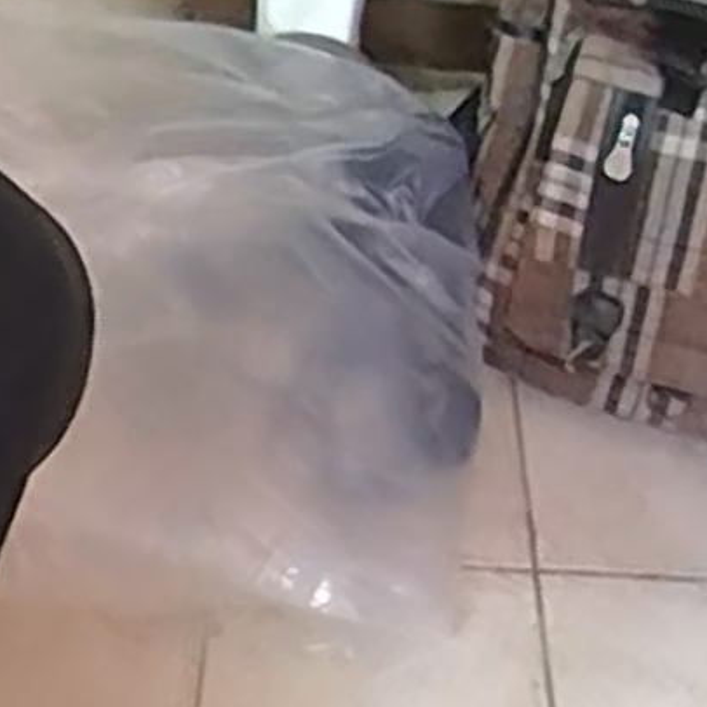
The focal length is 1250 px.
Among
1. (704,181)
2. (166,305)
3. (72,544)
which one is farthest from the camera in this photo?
(704,181)

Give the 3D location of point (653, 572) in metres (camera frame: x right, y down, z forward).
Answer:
(0.188, 0.137, 0.766)

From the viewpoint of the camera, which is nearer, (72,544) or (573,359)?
(72,544)

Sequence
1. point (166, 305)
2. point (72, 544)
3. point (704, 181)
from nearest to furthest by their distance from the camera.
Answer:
point (72, 544) → point (166, 305) → point (704, 181)

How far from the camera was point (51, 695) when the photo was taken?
0.66m

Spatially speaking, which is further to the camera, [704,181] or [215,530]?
[704,181]

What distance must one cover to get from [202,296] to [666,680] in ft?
1.14

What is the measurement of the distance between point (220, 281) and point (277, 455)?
0.353 ft

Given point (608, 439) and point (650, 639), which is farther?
point (608, 439)

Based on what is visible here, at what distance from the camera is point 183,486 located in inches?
25.90

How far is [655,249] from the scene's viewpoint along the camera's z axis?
0.81 metres

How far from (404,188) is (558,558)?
251mm

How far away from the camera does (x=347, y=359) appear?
718 millimetres

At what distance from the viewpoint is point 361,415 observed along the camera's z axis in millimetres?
713

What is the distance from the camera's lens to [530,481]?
2.629ft

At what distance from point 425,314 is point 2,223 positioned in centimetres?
41.4

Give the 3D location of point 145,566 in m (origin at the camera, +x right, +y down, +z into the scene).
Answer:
(-0.106, 0.109, 0.643)

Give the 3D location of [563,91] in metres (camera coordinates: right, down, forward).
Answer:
(0.139, -0.173, 0.822)

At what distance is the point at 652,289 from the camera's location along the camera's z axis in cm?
80.6

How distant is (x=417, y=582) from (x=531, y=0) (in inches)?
15.61

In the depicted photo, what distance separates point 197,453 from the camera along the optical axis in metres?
0.67

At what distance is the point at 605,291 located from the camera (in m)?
0.81

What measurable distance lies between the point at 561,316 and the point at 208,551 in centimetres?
30.1
